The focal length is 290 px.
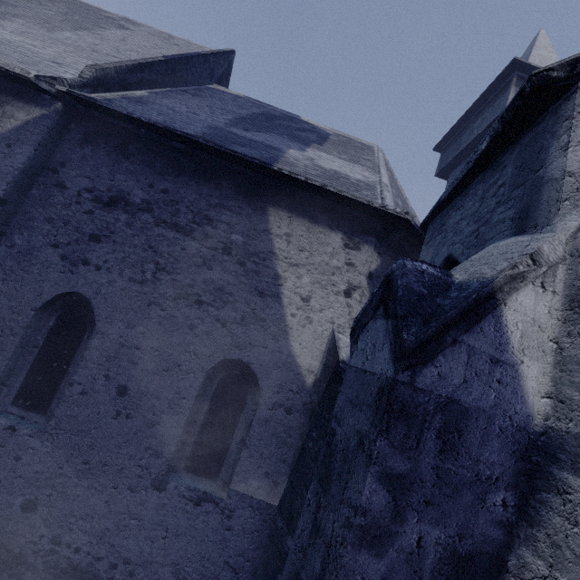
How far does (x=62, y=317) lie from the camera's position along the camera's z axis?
4867mm

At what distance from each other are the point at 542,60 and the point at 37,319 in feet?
57.7

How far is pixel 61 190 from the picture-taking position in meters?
5.04

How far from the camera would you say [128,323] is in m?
4.73

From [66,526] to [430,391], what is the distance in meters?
5.53

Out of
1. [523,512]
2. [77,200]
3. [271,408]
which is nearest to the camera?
[523,512]

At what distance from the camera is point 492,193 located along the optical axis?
3.20 metres

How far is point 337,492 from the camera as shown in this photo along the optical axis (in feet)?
5.41

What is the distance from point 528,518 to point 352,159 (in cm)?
735

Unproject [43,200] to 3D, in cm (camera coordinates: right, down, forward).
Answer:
(-425, -154, 499)

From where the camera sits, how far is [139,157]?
525 cm

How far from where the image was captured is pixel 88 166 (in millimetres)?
5152

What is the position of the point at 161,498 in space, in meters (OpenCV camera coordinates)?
(-1.91, 3.11, 4.32)

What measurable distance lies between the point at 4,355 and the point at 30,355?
1.01ft

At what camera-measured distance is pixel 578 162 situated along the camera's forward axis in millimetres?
2215

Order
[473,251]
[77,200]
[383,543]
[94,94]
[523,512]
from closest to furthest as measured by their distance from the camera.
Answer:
[383,543] < [523,512] < [473,251] < [77,200] < [94,94]

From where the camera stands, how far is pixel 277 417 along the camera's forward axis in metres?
4.63

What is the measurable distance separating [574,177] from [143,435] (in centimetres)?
584

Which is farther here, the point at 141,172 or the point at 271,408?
the point at 141,172

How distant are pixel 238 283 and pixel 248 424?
235cm

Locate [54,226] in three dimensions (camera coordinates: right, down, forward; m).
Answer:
(-3.99, -1.09, 4.93)

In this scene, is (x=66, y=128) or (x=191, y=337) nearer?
(x=191, y=337)

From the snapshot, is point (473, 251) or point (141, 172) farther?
point (141, 172)
